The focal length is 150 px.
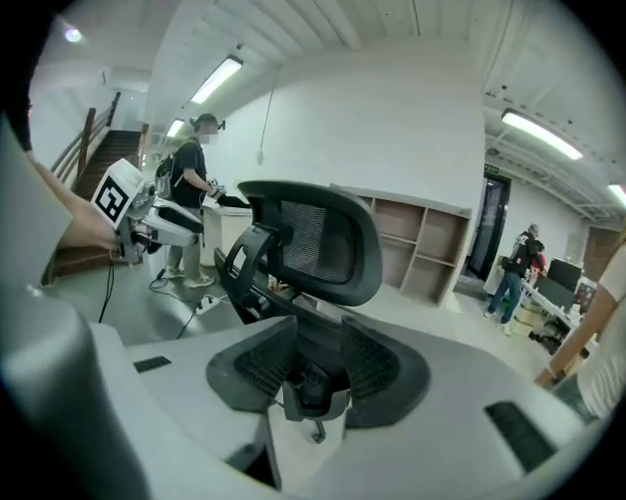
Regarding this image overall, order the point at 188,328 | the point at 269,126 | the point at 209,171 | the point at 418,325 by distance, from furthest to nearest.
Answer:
the point at 209,171 → the point at 269,126 → the point at 188,328 → the point at 418,325

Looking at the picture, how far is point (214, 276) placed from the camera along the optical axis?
1.692 m

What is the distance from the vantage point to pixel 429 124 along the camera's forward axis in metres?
0.662

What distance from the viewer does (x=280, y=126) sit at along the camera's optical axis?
1300mm

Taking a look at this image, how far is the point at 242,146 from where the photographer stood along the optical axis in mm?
1671

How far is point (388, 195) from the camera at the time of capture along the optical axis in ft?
2.829

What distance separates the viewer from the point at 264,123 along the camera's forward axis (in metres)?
1.409

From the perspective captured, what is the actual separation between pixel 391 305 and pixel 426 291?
33.6 cm

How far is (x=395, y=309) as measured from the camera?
0.744 metres

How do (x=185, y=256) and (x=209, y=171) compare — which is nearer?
(x=185, y=256)

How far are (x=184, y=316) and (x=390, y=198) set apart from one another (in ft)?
6.115

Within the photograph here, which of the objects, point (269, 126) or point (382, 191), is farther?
point (269, 126)

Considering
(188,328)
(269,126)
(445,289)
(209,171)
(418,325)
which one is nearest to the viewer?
(418,325)

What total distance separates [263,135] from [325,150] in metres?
0.906

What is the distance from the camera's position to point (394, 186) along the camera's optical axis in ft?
2.944

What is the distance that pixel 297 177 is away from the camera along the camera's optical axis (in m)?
1.298

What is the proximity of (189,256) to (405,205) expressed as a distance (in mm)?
2043

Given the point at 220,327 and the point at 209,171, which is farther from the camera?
the point at 209,171

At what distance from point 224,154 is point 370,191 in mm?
2320

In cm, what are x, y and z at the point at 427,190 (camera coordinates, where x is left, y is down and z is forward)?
(-73.2, -37.9, 78.7)

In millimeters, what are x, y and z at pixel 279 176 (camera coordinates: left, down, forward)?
(339, -737, 1409)

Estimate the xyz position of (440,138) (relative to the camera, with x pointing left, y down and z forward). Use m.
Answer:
(-0.824, -0.721, 0.655)

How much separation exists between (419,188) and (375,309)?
2.635 feet
